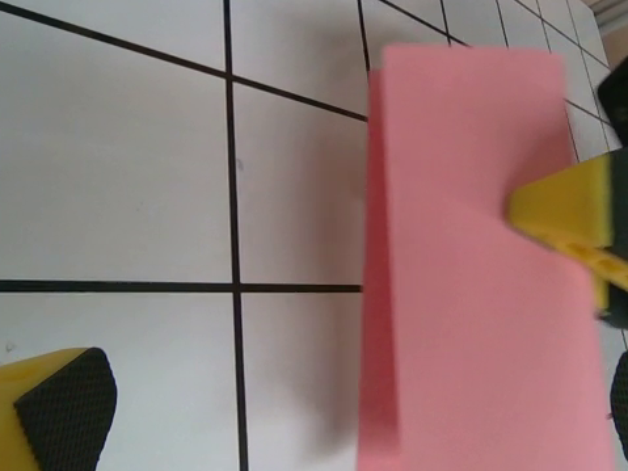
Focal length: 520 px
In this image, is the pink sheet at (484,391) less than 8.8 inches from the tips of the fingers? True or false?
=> true
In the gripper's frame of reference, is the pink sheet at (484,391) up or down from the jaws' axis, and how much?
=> 3.0 inches down
